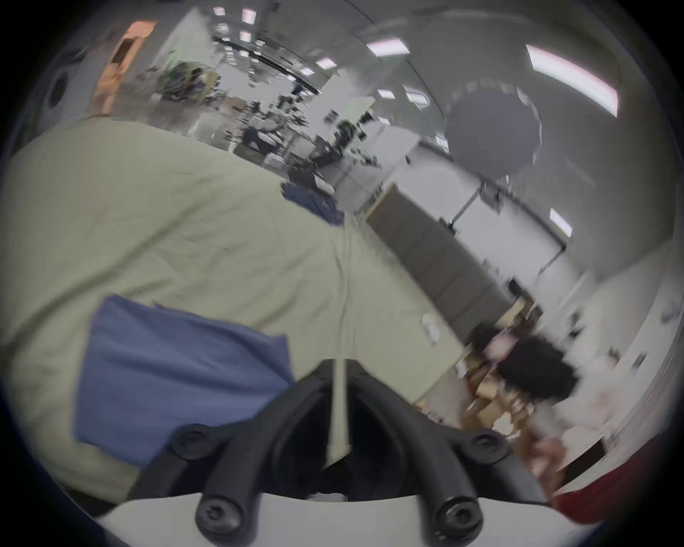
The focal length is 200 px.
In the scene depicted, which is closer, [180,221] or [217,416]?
[217,416]

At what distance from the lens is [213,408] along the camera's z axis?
0.143 m

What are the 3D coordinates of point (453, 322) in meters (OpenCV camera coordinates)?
(0.595, 0.257, 0.957)

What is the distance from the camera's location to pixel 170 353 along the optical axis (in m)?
0.148

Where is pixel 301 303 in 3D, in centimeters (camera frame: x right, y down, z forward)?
(-7.6, 5.4, 37.4)

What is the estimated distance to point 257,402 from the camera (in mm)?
180

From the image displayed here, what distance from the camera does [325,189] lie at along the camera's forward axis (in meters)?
2.637

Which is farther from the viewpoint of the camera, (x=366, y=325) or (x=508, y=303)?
(x=508, y=303)

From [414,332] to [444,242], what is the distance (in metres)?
0.667

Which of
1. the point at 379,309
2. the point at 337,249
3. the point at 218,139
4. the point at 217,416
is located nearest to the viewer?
the point at 217,416

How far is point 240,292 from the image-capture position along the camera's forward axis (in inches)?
11.50

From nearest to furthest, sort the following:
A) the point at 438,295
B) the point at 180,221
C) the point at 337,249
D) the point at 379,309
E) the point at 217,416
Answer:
the point at 217,416 → the point at 180,221 → the point at 379,309 → the point at 337,249 → the point at 438,295

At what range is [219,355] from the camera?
0.615 feet

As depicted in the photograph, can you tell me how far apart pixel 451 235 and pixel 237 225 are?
1.074 metres

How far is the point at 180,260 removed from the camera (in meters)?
0.244

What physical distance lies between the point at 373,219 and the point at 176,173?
1269 millimetres

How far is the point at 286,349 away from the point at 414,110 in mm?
9588

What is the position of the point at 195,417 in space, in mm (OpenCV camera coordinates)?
(-138, 135, 126)

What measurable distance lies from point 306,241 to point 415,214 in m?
0.899

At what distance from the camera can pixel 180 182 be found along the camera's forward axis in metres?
0.362

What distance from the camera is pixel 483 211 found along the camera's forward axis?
18.870 ft

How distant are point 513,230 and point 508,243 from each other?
50.3cm

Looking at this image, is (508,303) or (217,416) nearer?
(217,416)
